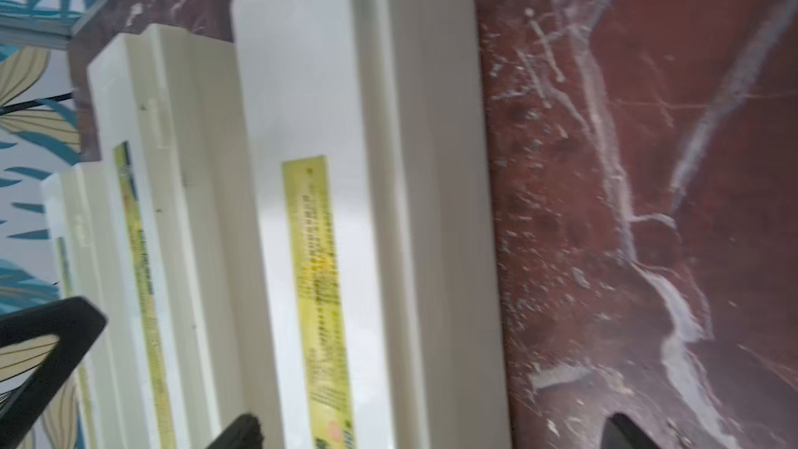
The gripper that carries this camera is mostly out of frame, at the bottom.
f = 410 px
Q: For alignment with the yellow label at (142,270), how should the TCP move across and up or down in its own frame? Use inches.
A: left: 8 inches; down: 3 inches
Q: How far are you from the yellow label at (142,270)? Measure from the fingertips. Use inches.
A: ~11 inches
